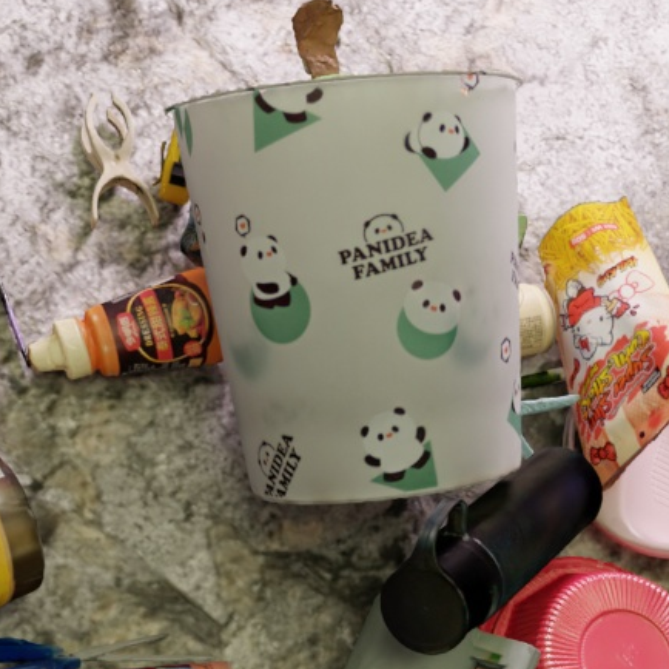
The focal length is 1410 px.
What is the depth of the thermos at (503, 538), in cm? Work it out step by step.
Edges: (393, 636), (586, 459)
Real span across the view: about 17.6 cm
Span in pixels = sqrt((586 - 393)^2 + (636 - 459)^2) = 262 px
Distance from the camera = focal length * real span / span in pixels = 1410 * 17.6 / 262 = 94.7 cm
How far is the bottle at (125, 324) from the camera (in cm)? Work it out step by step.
Edges: (28, 355), (213, 315)
Real span across the view: about 13.1 cm
Span in pixels = sqrt((213 - 28)^2 + (355 - 315)^2) = 189 px
Distance from the camera = focal length * real span / span in pixels = 1410 * 13.1 / 189 = 97.7 cm
